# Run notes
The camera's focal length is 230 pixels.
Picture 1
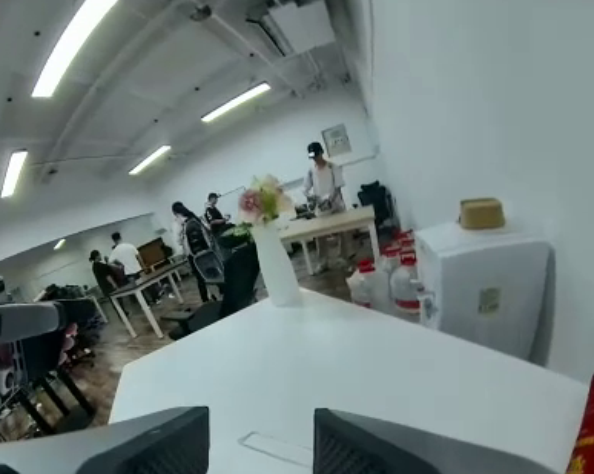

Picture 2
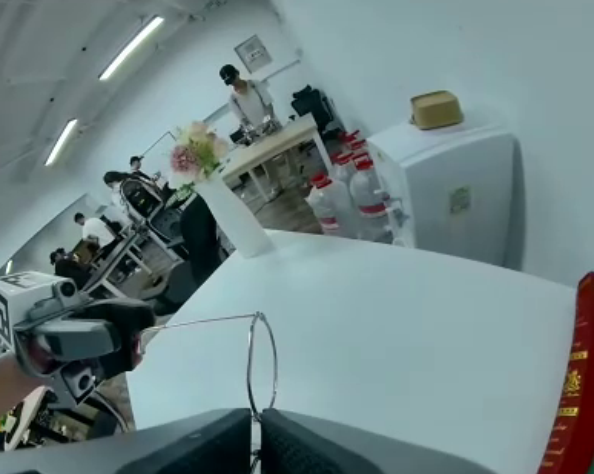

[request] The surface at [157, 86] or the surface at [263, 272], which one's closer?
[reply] the surface at [263, 272]
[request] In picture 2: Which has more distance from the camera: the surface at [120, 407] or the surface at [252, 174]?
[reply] the surface at [252, 174]
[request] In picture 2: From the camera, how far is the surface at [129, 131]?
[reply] 4.27 m
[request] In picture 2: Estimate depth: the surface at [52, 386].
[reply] 0.12 m
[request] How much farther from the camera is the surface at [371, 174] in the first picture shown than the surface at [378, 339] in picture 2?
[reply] 4.66 m
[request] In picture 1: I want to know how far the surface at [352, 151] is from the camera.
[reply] 4.95 m
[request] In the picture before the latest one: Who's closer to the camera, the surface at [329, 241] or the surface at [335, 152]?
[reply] the surface at [329, 241]
